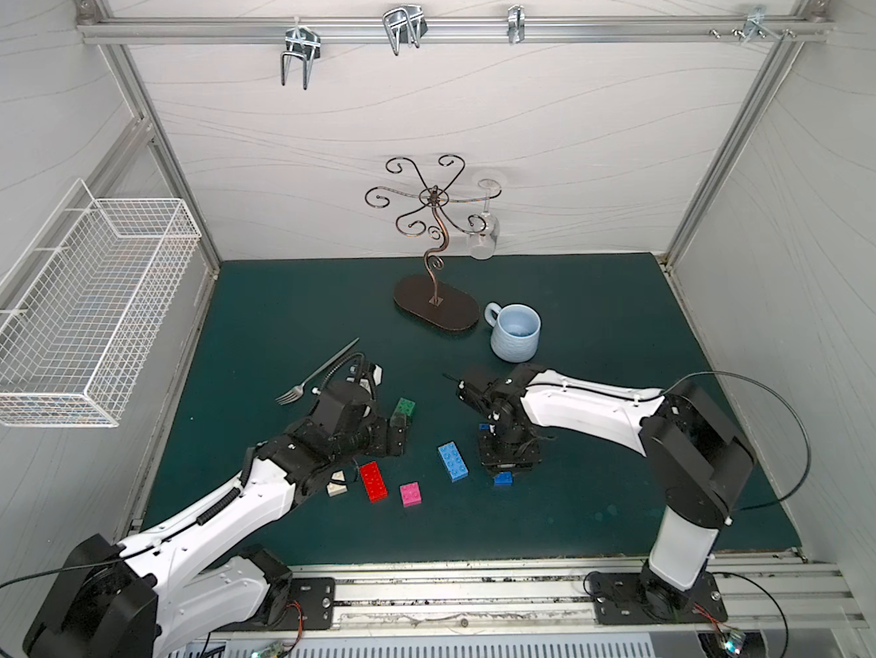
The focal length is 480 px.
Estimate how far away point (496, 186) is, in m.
0.915
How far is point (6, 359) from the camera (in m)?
0.610
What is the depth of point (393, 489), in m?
0.850
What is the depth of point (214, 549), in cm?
48.5
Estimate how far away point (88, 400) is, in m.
0.557
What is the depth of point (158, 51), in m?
0.866
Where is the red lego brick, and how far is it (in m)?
(377, 490), 0.850 m
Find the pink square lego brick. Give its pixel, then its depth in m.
(410, 493), 0.850 m
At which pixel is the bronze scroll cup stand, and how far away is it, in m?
(428, 302), 1.130 m
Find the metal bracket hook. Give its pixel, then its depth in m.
(756, 24), 0.785 m
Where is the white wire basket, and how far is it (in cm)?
(58, 340), 68.8 cm
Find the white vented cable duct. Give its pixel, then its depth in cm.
(226, 655), 71.4 cm
